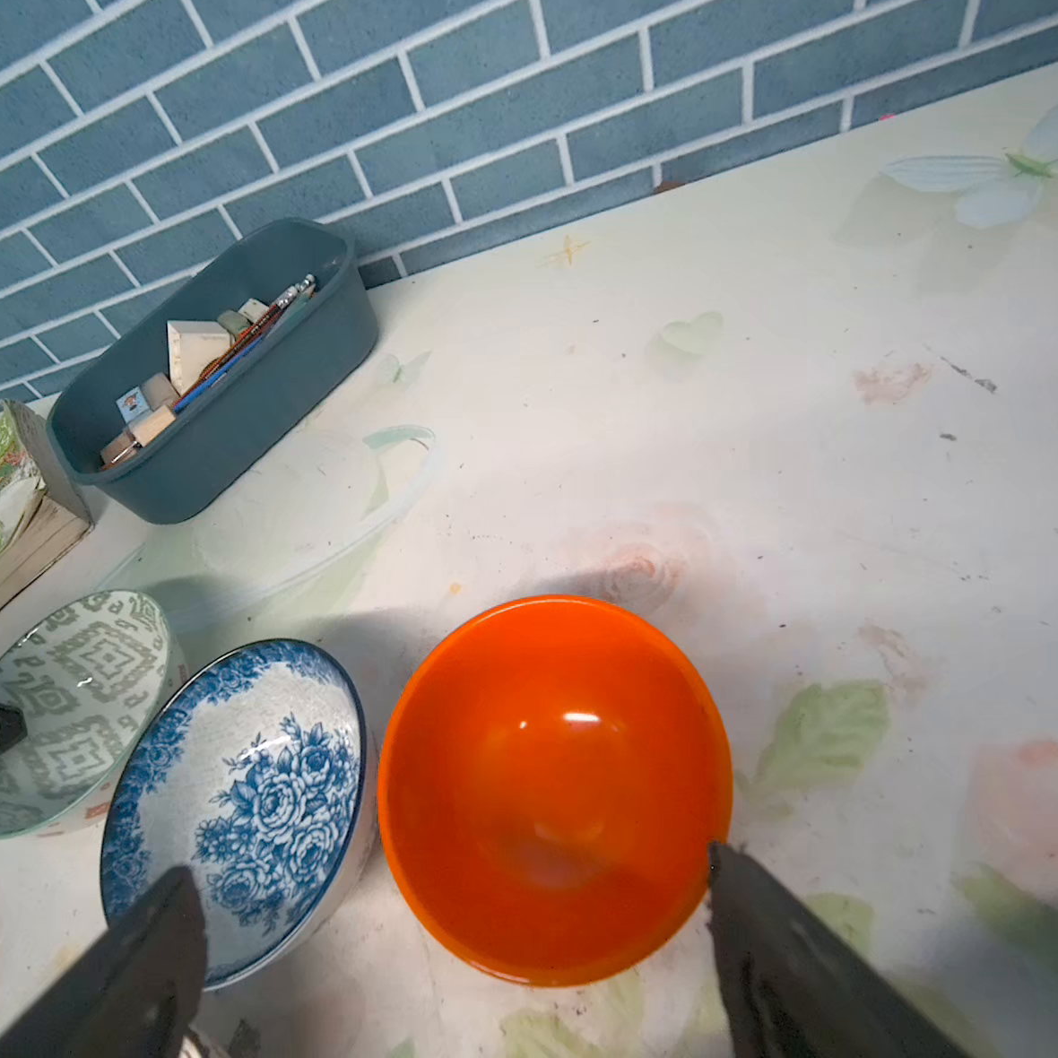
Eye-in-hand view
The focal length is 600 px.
- the plain orange bowl at pixel column 551, row 783 grasp width: 0.110 meters.
- nearer the camera, the blue-white floral bowl at pixel column 244, row 801 or the plain orange bowl at pixel column 551, row 783: The plain orange bowl.
- the plain orange bowl at pixel column 551, row 783 to the blue-white floral bowl at pixel column 244, row 801 dist: 0.140 meters.
